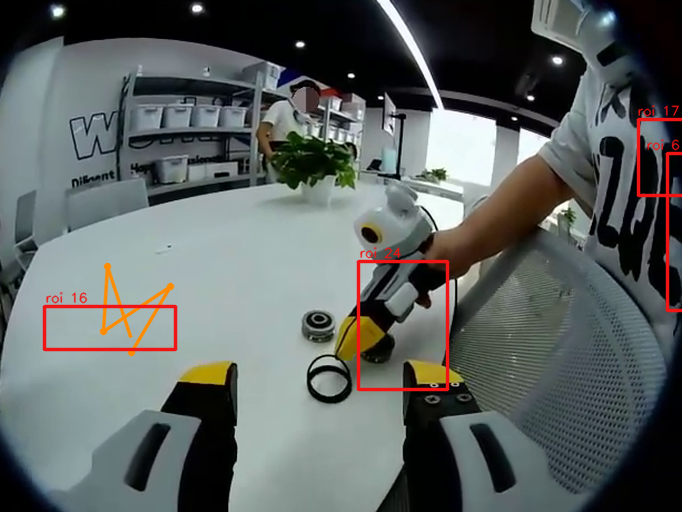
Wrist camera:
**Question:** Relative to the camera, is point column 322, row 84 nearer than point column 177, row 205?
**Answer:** No.

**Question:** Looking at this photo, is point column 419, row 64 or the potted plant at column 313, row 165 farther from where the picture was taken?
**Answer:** Point column 419, row 64 sits farther back.

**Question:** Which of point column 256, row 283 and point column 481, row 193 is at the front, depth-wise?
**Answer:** Point column 256, row 283 is nearer the lens.

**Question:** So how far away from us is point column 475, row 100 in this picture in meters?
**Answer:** I'd estimate 3.53 meters.

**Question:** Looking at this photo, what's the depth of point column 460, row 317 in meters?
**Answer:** 0.36 meters, roughly.

